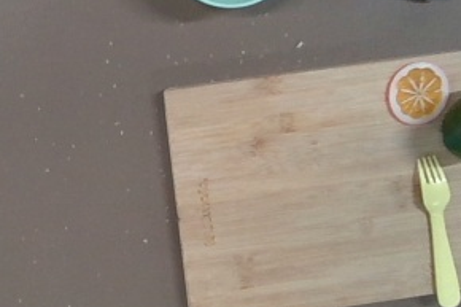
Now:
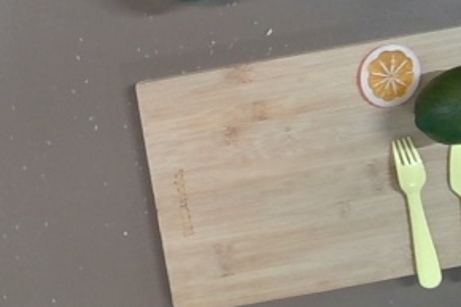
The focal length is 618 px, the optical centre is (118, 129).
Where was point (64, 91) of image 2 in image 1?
[91, 94]
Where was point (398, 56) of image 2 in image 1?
[427, 74]
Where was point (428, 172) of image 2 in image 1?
[452, 191]
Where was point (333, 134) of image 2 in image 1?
[359, 149]
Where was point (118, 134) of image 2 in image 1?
[143, 140]
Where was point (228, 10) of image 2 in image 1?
[259, 20]
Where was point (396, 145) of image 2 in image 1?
[421, 163]
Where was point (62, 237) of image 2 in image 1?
[82, 242]
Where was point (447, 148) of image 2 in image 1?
out of view
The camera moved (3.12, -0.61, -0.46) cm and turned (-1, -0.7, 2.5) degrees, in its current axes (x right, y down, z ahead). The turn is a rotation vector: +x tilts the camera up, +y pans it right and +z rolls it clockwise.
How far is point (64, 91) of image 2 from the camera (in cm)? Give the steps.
Match in image 1: (91, 94)
Lens distortion: small
Without the rotation = (91, 94) rotated by (1, 0.7, -2.5) degrees = (97, 84)
Disparity in x = 97 - 64 = 33 px
Pixels from centre = 97 - 118 = -21 px
Depth = (focal length × move right - pixels from centre × move ahead) / disparity = (618 × 3.12 - (-21) × (-0.46)) / 33 = (1928.16 - 9.66) / 33 = 1918.5 / 33 = 58.1 cm
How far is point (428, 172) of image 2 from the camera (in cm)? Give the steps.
Match in image 1: (452, 191)
Lens distortion: small
Without the rotation = (452, 191) rotated by (1, 0.7, -2.5) degrees = (464, 166)
Disparity in x = 464 - 428 = 36 px
Pixels from centre = 464 - 118 = 346 px
Depth = (focal length × move right - pixels from centre × move ahead) / disparity = (618 × 3.12 - 346 × (-0.46)) / 36 = (1928.16 - (-159.16)) / 36 = 2087.32 / 36 = 58.0 cm
